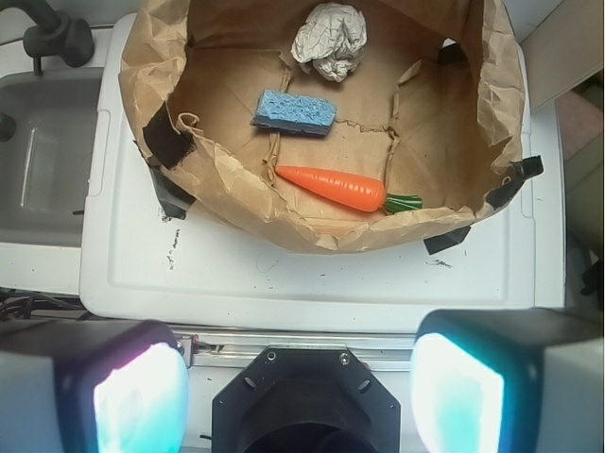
### Guess how far the spot at pixel (140, 177) is from the lens. (in m) Leave out the unit.
0.280

### Guess how far the spot at pixel (395, 199) is from the lens. (in m) Leave out the unit.
0.263

### Guess how far the spot at pixel (582, 104) is from the lens. (in m) Leave out the unit.
0.362

### Guess how far the spot at pixel (320, 207) is from the lens. (in m) Leave out the unit.
0.279

